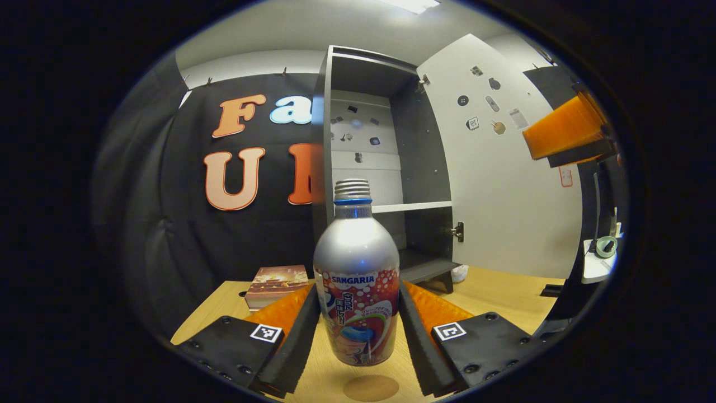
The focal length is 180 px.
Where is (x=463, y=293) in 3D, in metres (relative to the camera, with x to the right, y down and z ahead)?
(0.337, 0.319, 0.428)

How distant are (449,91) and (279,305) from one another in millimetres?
641

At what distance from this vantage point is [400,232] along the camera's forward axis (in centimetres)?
66.5

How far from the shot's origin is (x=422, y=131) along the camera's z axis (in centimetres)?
55.2

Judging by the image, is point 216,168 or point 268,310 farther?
point 216,168

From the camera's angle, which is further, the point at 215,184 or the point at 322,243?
the point at 215,184

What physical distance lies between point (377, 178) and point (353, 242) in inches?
22.87

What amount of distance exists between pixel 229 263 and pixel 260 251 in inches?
7.32

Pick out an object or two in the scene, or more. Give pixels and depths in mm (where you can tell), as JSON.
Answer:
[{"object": "round brown coaster", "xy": [371, 387]}, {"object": "tape roll", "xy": [606, 247]}, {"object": "silver bottle", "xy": [356, 280], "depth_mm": 98}, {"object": "book", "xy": [278, 282], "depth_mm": 401}, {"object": "grey cabinet", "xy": [391, 168], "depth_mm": 685}]

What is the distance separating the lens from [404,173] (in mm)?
679

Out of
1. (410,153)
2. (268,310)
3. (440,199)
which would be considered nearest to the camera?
(268,310)

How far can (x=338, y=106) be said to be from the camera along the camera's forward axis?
25.61 inches

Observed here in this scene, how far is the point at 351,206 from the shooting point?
11.7 centimetres

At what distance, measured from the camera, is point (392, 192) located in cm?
68.2

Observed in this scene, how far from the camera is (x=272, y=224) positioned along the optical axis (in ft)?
2.18

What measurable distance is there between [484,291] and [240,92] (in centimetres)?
152.4

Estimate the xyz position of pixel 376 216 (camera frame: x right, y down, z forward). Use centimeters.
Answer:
(7.2, 4.7, 64.5)

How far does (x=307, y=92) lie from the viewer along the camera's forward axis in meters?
0.77
